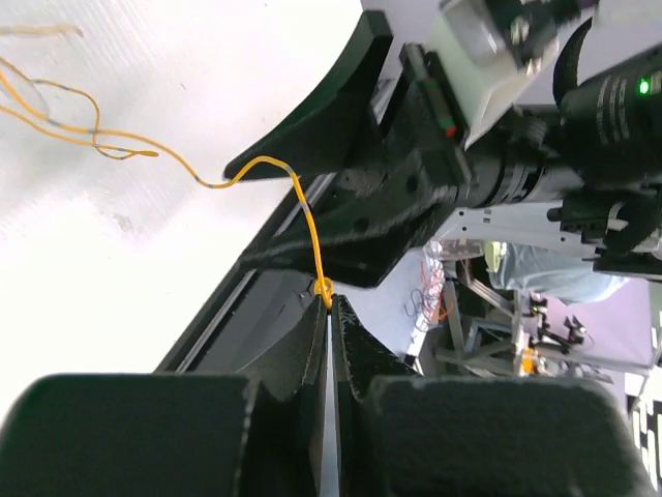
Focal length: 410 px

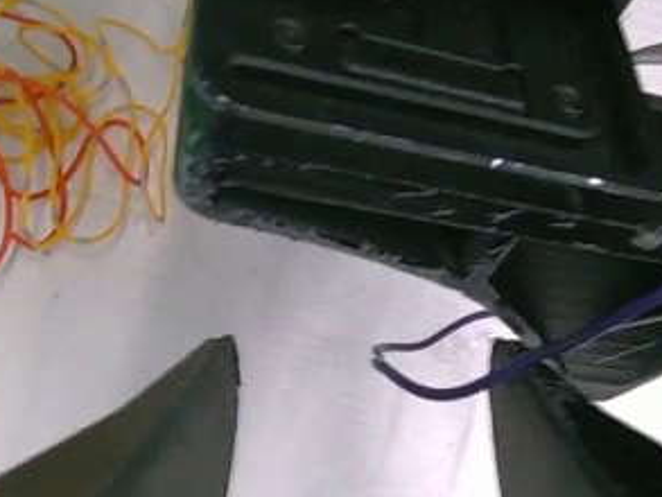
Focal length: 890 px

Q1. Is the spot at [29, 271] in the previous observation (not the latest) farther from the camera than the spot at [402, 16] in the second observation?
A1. Yes

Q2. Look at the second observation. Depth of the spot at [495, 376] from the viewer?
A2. Roughly 14.1 cm

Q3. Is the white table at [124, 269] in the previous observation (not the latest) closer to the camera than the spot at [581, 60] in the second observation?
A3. No

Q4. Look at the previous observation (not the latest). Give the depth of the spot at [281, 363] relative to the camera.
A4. Roughly 8.3 cm

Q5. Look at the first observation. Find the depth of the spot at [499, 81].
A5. Roughly 14.9 cm

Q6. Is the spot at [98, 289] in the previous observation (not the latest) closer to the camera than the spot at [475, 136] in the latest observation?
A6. No

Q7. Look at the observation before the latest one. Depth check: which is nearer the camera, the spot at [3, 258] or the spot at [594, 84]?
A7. The spot at [594, 84]

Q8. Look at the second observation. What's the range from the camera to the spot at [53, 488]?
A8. Roughly 8.6 cm

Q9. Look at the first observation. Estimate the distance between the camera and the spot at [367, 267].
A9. Roughly 22.6 cm

